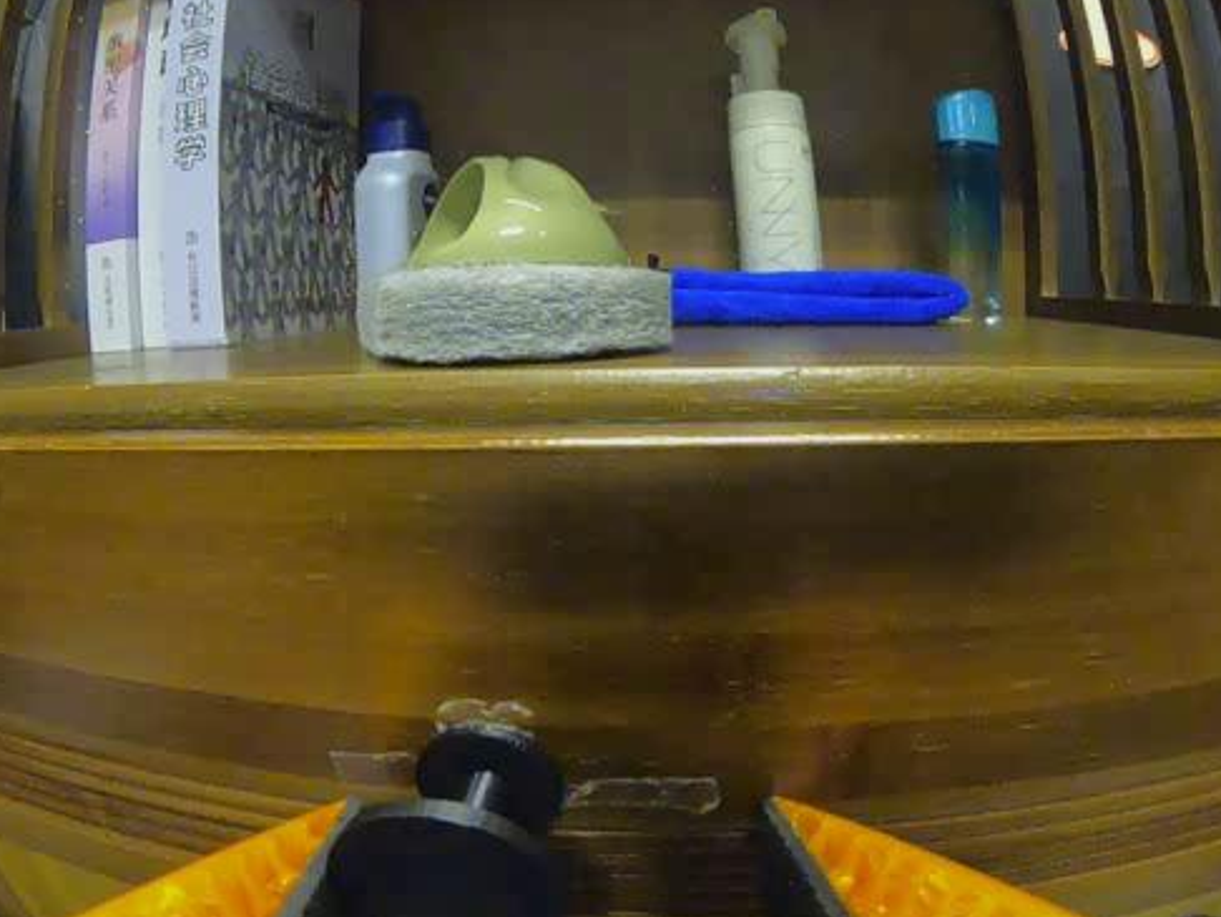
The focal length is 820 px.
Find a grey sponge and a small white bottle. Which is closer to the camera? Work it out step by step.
Grey sponge: at (463, 310), depth ≈ 17.6 cm
Small white bottle: at (765, 114), depth ≈ 38.6 cm
Comparison: 17.6 < 38.6
Answer: grey sponge
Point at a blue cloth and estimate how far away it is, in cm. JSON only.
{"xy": [719, 297], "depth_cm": 33.4}
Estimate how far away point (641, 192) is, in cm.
48.4
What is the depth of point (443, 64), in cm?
47.8
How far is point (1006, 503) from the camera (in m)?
0.13
